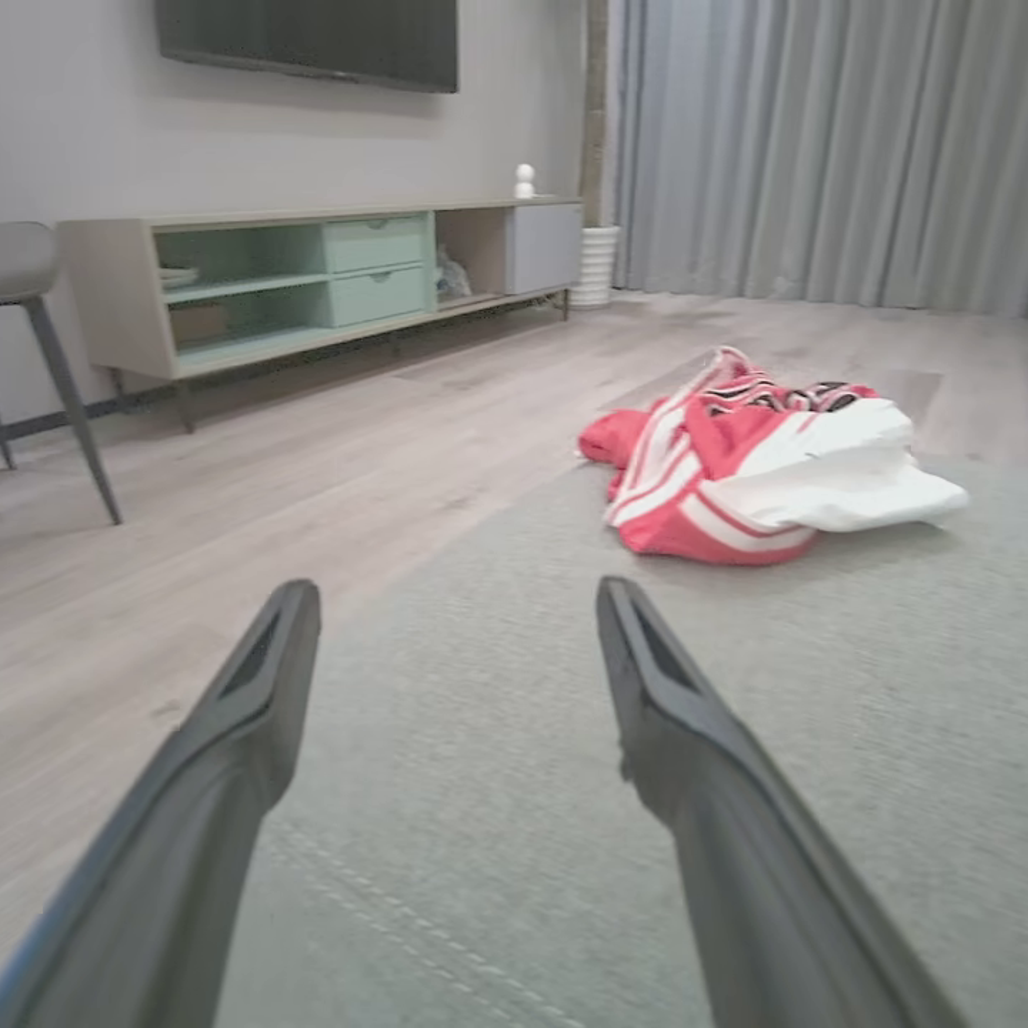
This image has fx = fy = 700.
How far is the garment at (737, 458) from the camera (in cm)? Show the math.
True size: about 15.1 cm
Edges: (608, 496), (900, 411)
Size in pixels = sqrt((900 - 608)^2 + (496 - 411)^2) = 304 px
Depth = focal length * true size / size in pixels = 700 * 15.1 / 304 = 34.8 cm
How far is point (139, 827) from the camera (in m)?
0.064
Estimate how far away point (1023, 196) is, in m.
2.834
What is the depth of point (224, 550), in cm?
121.1
